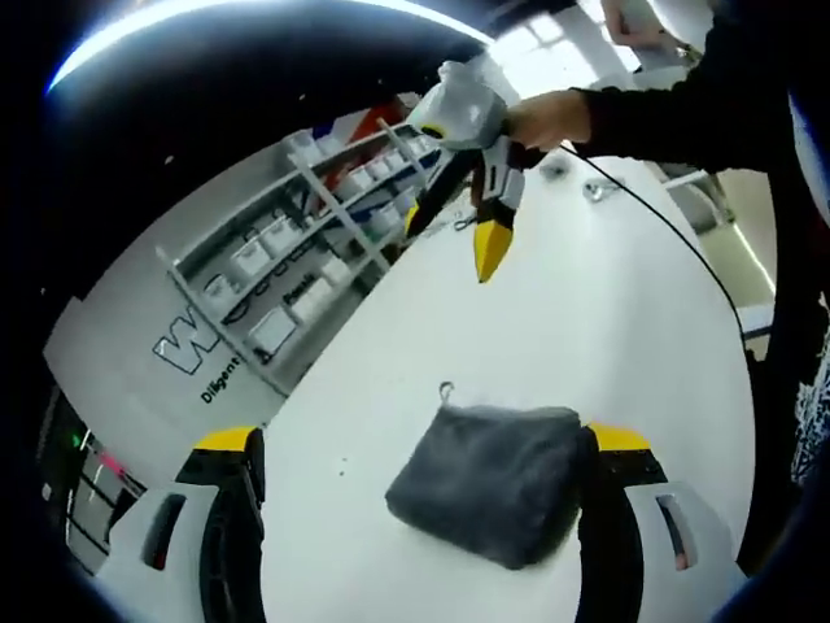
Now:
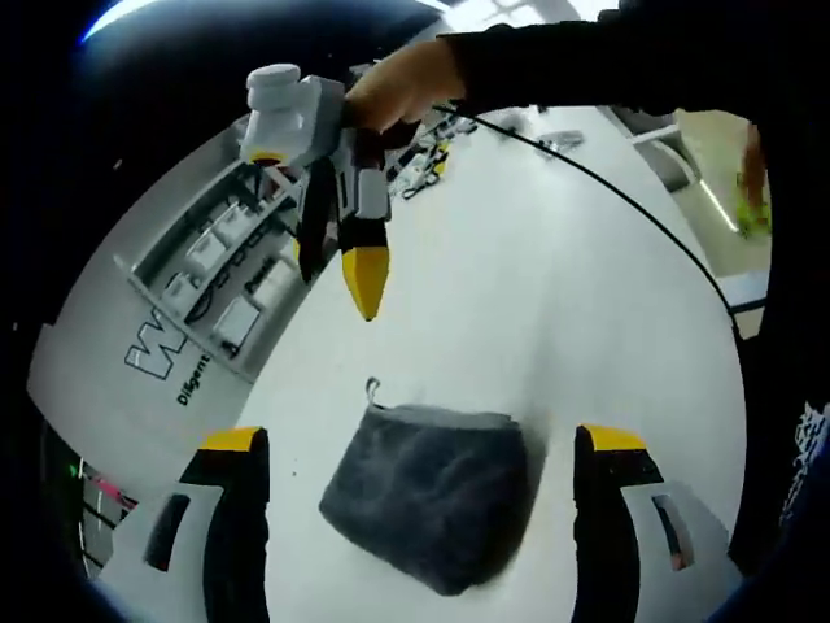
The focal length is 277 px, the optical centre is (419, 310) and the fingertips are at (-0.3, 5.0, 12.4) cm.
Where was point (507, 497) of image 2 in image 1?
[567, 481]
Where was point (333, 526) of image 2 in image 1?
[397, 513]
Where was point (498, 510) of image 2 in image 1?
[560, 490]
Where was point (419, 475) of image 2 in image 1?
[491, 463]
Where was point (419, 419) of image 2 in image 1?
[491, 416]
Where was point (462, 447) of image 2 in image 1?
[530, 438]
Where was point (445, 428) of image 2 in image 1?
[515, 422]
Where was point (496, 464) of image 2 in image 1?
[560, 449]
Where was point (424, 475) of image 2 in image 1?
[497, 462]
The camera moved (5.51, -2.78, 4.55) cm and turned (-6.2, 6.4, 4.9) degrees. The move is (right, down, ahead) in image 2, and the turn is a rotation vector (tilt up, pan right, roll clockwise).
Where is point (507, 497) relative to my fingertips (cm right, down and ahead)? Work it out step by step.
In image 1: (567, 481)
Lens distortion: large, but it mostly cancels out here
Corrected for the turn = (567, 481) rotated by (6.2, -6.4, -4.9) degrees = (534, 424)
Disparity in y = 424 - 497 = -73 px
Pixels from centre = 424 - 310 = 114 px
Depth = (focal length × move down - pixels from centre × move ahead) / disparity = (277 × (-2.78) - 114 × 4.55) / (-73) = (-770.06 - 518.7) / (-73) = -1288.76 / (-73) = 17.7 cm
Right of the camera ≈ 7.1 cm
Down from the camera ≈ 15.0 cm
From the fingertips = (right, down, depth) - fingertips = (7.1, 15.0, 17.7) - (-0.3, 5.0, 12.4) = (7.4, 10.0, 5.3) cm
Between the fingers? no
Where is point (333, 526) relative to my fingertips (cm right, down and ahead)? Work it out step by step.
In image 1: (397, 513)
Lens distortion: too large to triangulate
Depth by eye ≈ 21.9 cm
Right of the camera ≈ -9.2 cm
Down from the camera ≈ 23.1 cm
From the fingertips = (right, down, depth) - fingertips = (-9.2, 23.1, 21.9) - (-0.3, 5.0, 12.4) = (-8.9, 18.1, 9.5) cm
Between the fingers? no
